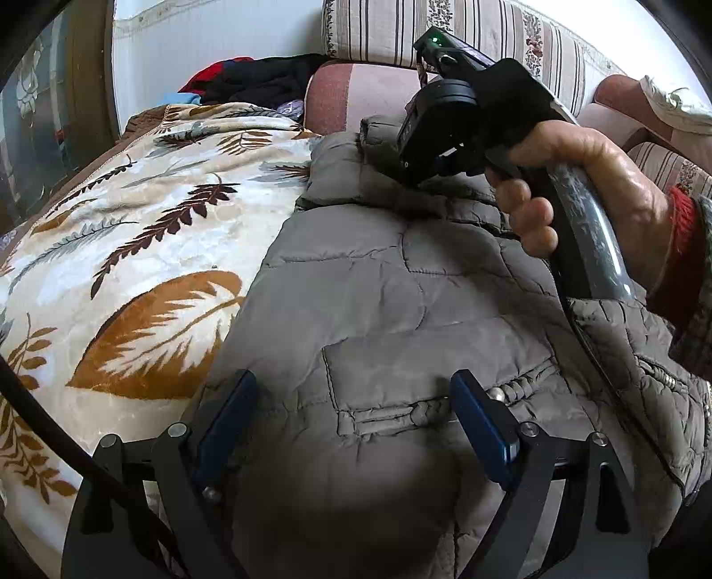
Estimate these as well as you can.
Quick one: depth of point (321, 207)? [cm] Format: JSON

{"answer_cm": 22.4}

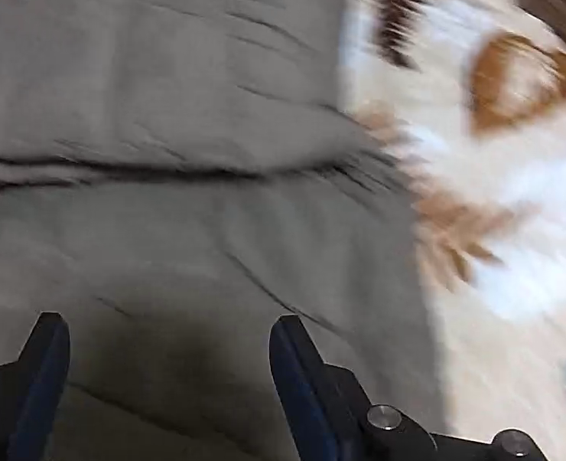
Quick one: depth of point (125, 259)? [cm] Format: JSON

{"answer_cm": 22.7}

